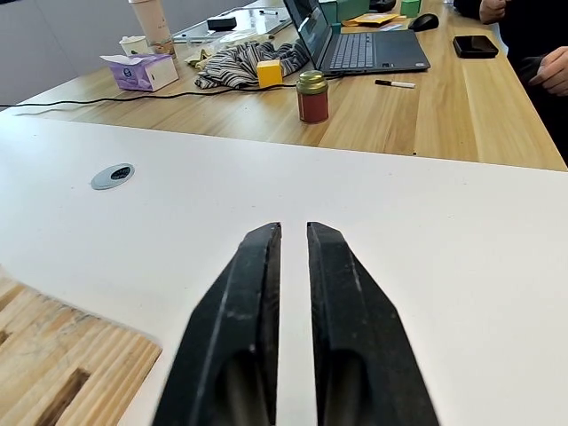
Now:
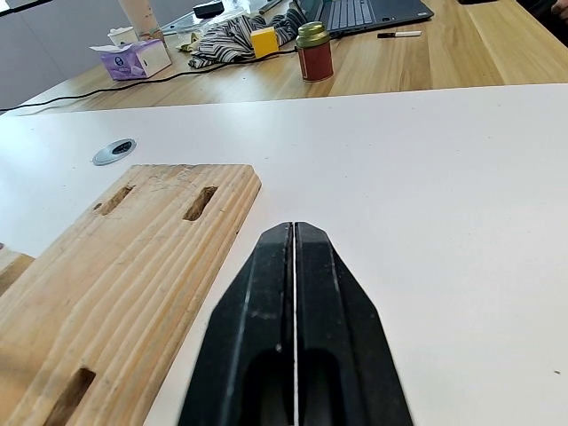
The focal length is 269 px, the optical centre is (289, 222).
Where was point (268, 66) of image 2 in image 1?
[270, 97]
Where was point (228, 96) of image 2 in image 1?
[229, 126]
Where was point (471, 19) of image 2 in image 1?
[464, 76]
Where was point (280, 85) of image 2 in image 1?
[278, 122]
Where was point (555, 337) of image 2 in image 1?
out of view
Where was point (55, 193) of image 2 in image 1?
[53, 214]
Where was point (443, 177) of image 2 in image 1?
[405, 251]
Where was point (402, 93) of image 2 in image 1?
[385, 155]
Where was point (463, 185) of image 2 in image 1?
[421, 263]
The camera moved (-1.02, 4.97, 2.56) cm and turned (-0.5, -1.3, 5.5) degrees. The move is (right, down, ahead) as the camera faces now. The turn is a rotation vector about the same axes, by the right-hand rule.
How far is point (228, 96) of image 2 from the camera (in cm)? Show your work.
Same point in image 1: (229, 126)
Lens distortion: small
With the camera's turn undone = (229, 126) rotated by (0.5, 1.3, -5.5) degrees = (226, 130)
Shift in y = 130 - 96 = 34 px
Pixels from centre = 130 - 222 = -92 px
Depth = (focal length · move down - pixels from centre · move ahead) / shift = (269 · 4.97 - (-92) · 2.56) / 34 = (1336.93 - (-235.52)) / 34 = 1572.45 / 34 = 46.2 cm
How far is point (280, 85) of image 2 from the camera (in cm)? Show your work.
Same point in image 1: (278, 122)
Lens distortion: small
With the camera's turn undone = (278, 122) rotated by (0.5, 1.3, -5.5) degrees = (274, 121)
Shift in y = 121 - 85 = 36 px
Pixels from centre = 121 - 222 = -101 px
Depth = (focal length · move down - pixels from centre · move ahead) / shift = (269 · 4.97 - (-101) · 2.56) / 36 = (1336.93 - (-258.56)) / 36 = 1595.49 / 36 = 44.3 cm
